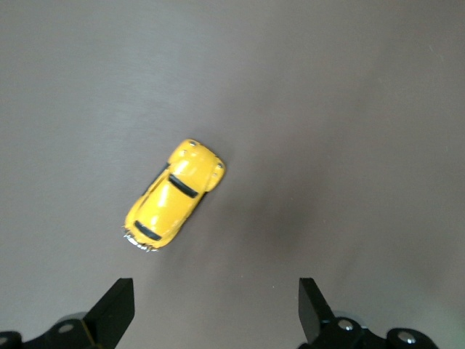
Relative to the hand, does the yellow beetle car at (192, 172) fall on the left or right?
left
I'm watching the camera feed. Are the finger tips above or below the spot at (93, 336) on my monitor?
Above.
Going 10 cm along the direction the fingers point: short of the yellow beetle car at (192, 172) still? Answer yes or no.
No.
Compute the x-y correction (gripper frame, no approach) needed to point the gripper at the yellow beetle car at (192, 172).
2.5 cm to the left; 6.0 cm up.
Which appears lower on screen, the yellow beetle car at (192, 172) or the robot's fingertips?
The robot's fingertips.
